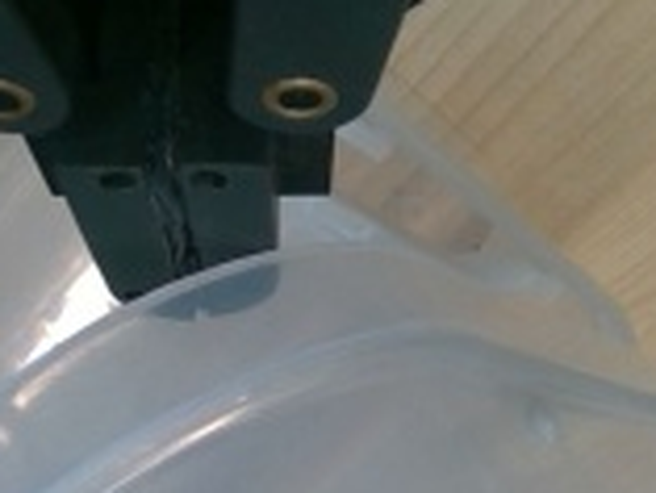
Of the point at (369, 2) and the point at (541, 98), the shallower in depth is the point at (369, 2).
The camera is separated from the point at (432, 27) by 28.1 centimeters.
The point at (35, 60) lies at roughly 6.9 centimeters from the camera.
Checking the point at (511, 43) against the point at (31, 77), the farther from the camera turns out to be the point at (511, 43).
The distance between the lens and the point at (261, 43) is 6.9 centimeters.
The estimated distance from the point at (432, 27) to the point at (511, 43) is 2.6 centimeters.
